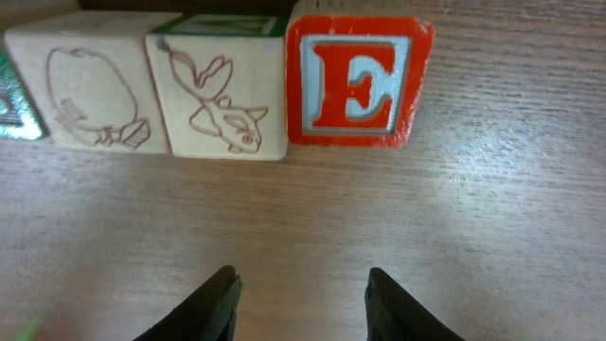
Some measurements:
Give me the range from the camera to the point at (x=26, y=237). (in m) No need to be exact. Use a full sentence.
The point at (x=26, y=237) sits 0.15 meters from the camera.
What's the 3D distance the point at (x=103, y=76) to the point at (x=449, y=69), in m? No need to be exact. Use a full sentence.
Measured point to point, the point at (x=103, y=76) and the point at (x=449, y=69) are 0.09 meters apart.
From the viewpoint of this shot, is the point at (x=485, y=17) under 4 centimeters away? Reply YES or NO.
NO
